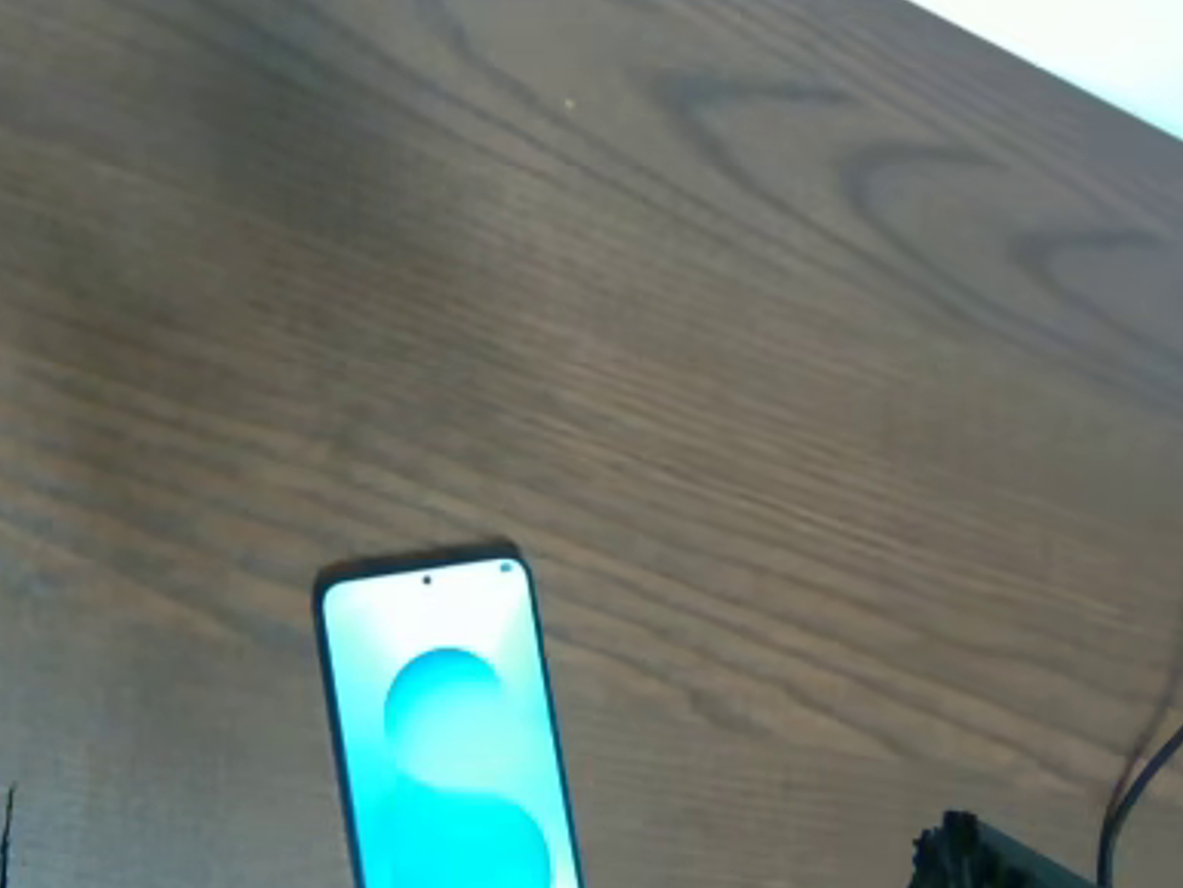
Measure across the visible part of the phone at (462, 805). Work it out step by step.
True size ≈ 7.3 cm
Edge pixels: (348, 824), (563, 789)
Apparent size = √((563 − 348)² + (824 − 789)²) = 218 px
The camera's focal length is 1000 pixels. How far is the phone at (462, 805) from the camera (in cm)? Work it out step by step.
Depth = focal length × true size ÷ apparent size = 1000 × 7.3 ÷ 218 = 33.5 cm
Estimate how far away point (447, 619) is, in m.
0.328
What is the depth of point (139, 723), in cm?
29.8
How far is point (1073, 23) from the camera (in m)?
0.468
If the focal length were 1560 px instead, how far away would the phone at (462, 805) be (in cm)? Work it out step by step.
Depth = focal length × true size ÷ apparent size = 1560 × 7.3 ÷ 218 = 52.2 cm
